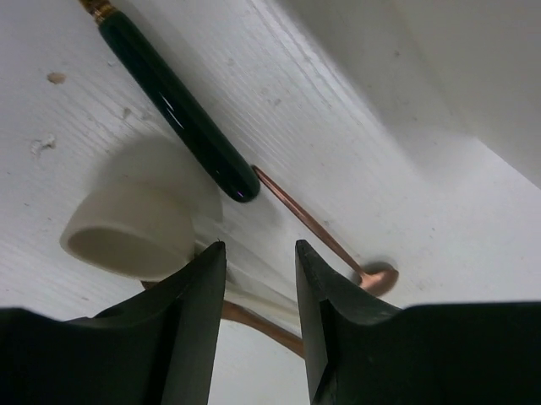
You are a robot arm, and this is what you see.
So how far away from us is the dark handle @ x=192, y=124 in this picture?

Roughly 12.2 cm.

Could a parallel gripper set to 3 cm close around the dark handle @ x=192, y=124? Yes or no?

yes

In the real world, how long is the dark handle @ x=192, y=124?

About 8.1 cm.

